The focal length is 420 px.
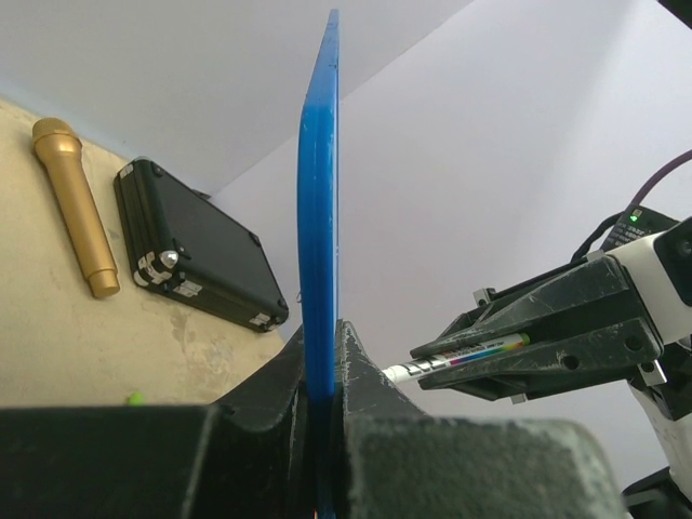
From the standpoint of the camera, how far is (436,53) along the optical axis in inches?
35.09

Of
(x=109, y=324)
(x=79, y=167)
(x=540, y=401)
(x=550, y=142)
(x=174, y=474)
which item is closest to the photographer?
(x=174, y=474)

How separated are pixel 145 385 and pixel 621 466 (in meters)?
0.721

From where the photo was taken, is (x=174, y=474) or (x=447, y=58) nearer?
(x=174, y=474)

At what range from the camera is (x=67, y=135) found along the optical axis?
0.491 metres

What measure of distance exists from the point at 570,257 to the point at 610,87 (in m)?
0.339

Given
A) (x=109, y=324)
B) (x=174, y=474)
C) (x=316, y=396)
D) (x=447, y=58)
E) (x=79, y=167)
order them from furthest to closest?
(x=447, y=58) → (x=79, y=167) → (x=109, y=324) → (x=316, y=396) → (x=174, y=474)

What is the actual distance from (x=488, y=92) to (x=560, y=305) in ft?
2.395

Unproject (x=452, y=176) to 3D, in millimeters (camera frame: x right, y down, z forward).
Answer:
(197, -171, 835)

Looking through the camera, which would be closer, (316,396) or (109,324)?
(316,396)

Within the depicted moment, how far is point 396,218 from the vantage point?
849mm

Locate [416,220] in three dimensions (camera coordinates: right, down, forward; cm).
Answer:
(12.7, -8.5, 83.8)

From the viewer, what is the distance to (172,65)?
620 millimetres

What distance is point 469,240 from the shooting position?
2.642 ft

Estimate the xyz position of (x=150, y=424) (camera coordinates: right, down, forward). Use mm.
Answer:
(-19, 15, 38)

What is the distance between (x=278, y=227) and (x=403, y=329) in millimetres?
347

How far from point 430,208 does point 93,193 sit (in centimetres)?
57.2

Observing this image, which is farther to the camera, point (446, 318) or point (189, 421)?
point (446, 318)

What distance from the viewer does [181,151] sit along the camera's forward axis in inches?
30.85

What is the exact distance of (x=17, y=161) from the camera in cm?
45.9

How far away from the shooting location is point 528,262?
773 millimetres

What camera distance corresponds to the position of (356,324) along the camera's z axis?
2.728 feet

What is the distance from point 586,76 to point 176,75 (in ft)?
2.437
